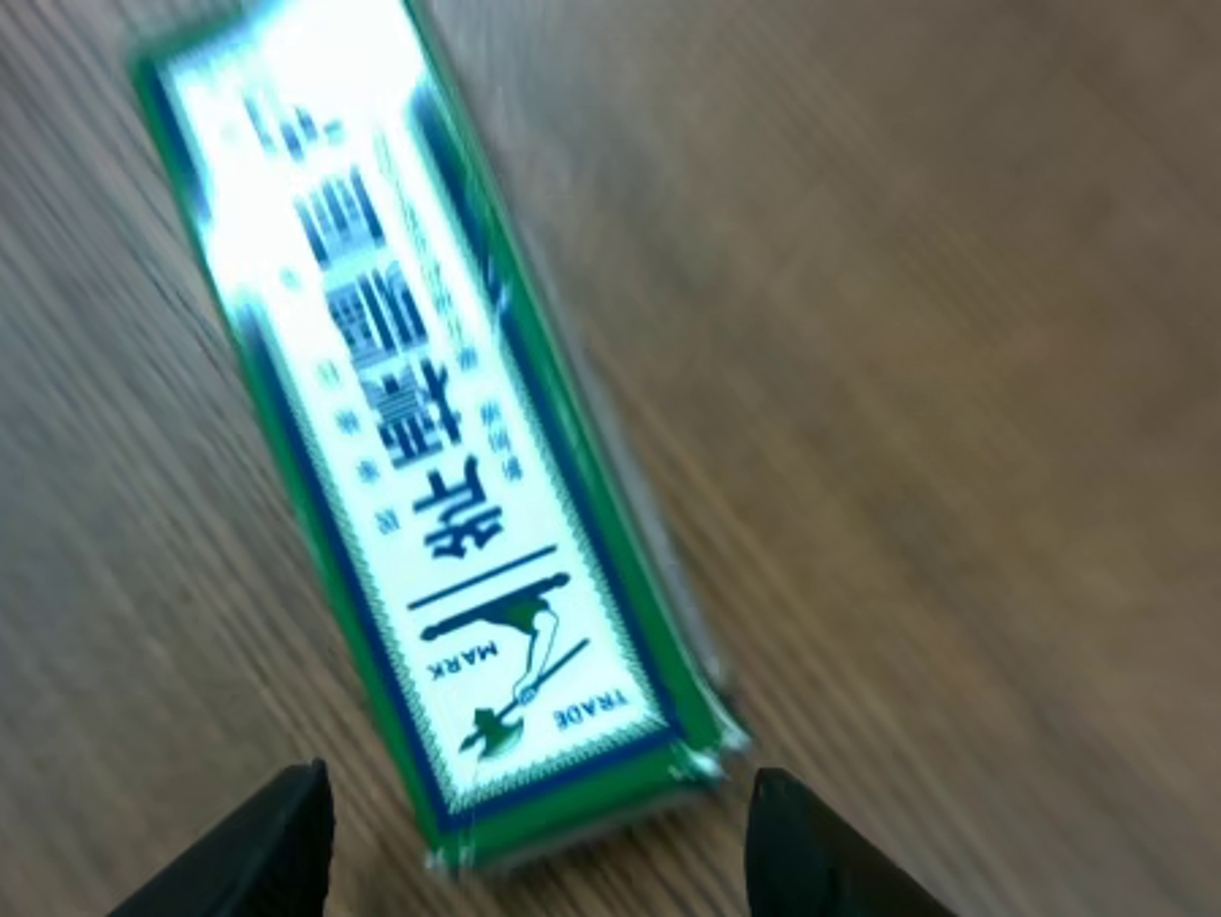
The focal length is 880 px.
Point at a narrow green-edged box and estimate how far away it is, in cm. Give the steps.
Pixel: (481, 527)
Opposite edges: (286, 474), (573, 358)
Size in pixels = √((573 − 286)² + (474 − 358)²) = 310 px
True size ≈ 3.3 cm
Distance = focal length × true size / size in pixels = 880 × 3.3 / 310 = 9.4 cm
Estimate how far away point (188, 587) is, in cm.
11.6
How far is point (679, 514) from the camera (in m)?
0.115
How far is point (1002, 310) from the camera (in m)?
0.116
